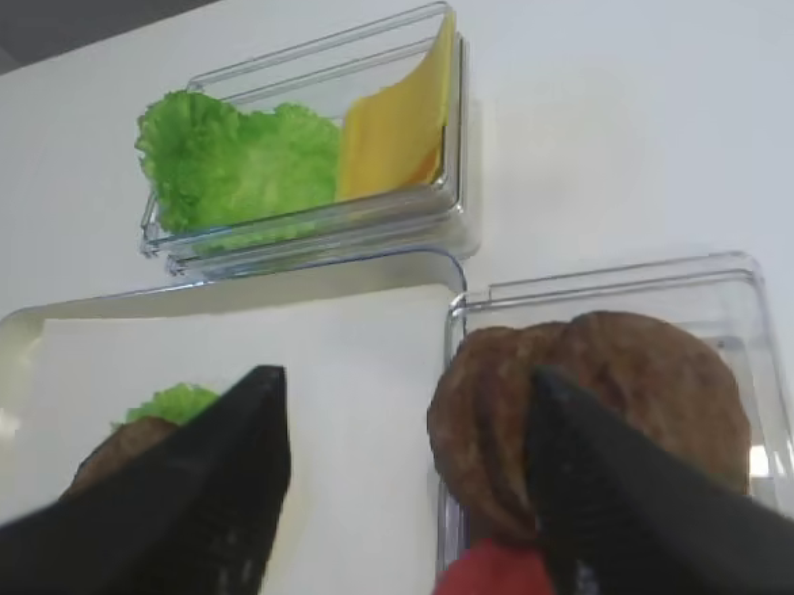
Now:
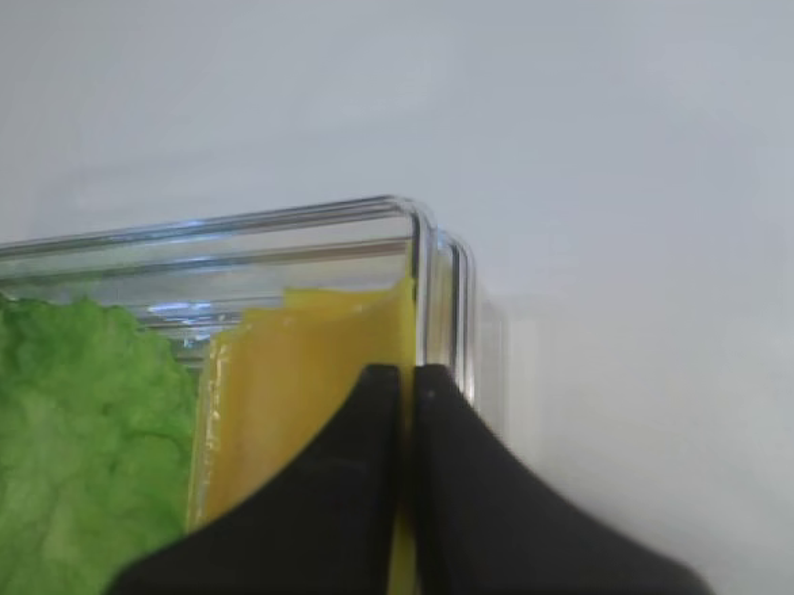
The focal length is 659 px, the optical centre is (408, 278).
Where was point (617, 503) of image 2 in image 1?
[532, 151]
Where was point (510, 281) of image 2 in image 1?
[485, 87]
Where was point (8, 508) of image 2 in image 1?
[241, 188]
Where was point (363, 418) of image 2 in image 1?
on the gripper
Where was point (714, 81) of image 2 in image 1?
[571, 3]
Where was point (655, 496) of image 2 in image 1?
[547, 144]
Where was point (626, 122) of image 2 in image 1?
[535, 22]
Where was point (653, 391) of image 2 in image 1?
[547, 110]
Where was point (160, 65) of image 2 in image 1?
[295, 38]
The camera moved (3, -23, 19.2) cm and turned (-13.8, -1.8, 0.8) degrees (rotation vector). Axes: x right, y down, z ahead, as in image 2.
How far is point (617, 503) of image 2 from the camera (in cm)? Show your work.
In image 1: (532, 151)
Lens distortion: small
With the camera's turn undone = (532, 151) rotated by (13.8, 1.8, -0.8) degrees = (562, -29)
Parallax in y = -29 - 503 = -532 px
Pixels from centre = -29 - 278 = -307 px
Depth = (focal length * move down - pixels from centre * move ahead) / parallax = (659 * (-23) - (-307) * 19.2) / (-532) = (-15157 - (-5894.4)) / (-532) = -9262.6 / (-532) = 17.4 cm
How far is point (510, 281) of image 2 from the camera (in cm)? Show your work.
In image 1: (485, 87)
Lens distortion: small
With the camera's turn undone = (485, 87) rotated by (13.8, 1.8, -0.8) degrees = (512, -105)
Parallax in y = -105 - 281 = -386 px
Pixels from centre = -105 - 278 = -383 px
Depth = (focal length * move down - pixels from centre * move ahead) / parallax = (659 * (-23) - (-383) * 19.2) / (-386) = (-15157 - (-7353.6)) / (-386) = -7803.4 / (-386) = 20.2 cm
